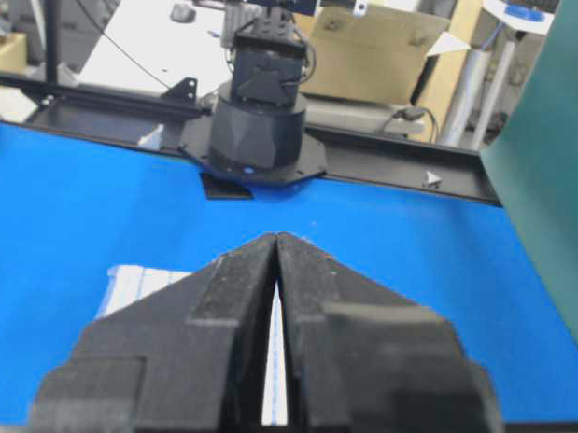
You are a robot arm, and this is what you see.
What depth would a depth sensor at the camera report for the surface at (54, 90) (millimeters)? -> 957 millimeters
How much is the distance from the surface at (54, 90) to the surface at (162, 48) (millimeters)? -> 340 millimeters
Measure how much further back the surface at (370, 127) is relative to the surface at (491, 265). (Unit: millimeters) -> 459 millimeters
Give me the range from the camera to the surface at (94, 244). (Unit: millimeters) -> 589 millimeters
Which is nearer to the camera, would you say: the surface at (162, 48) or the surface at (534, 341)? -> The surface at (534, 341)
What depth does the camera see the surface at (515, 278) at (millimeters)? -> 684 millimeters
Straight-line distance, the surface at (534, 341) to the surface at (515, 278) (millimeters)? -> 101 millimeters
What is the distance between the surface at (370, 127) and the surface at (491, 265), measured point to point (millimeters)? -> 518 millimeters
